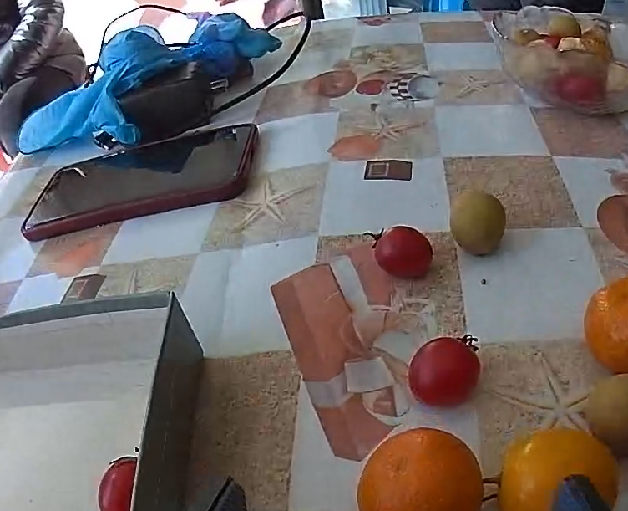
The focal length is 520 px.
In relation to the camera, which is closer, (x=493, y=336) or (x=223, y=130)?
(x=493, y=336)

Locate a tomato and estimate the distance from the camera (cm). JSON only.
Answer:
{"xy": [117, 493], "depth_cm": 14.5}

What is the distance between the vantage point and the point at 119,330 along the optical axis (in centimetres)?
19.8

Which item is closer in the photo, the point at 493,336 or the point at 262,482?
the point at 262,482

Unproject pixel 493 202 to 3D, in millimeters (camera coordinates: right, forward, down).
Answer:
(76, 211, -24)

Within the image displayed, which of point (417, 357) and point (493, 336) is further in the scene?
point (493, 336)

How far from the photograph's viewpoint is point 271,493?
0.513 feet

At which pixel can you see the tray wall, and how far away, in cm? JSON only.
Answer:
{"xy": [167, 416], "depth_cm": 16.0}

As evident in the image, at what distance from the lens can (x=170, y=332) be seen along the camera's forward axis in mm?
173

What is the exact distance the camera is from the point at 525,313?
0.191 metres

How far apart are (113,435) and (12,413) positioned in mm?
65

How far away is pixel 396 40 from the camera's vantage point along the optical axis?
0.438m

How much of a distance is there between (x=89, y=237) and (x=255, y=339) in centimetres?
15.1

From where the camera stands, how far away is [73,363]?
213mm

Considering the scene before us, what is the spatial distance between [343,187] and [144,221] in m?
0.118

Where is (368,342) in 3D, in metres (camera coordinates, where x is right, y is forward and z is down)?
(0.021, 0.194, 0.033)

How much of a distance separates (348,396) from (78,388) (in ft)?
0.393

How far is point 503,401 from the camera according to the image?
0.540ft

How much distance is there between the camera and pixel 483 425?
0.159m
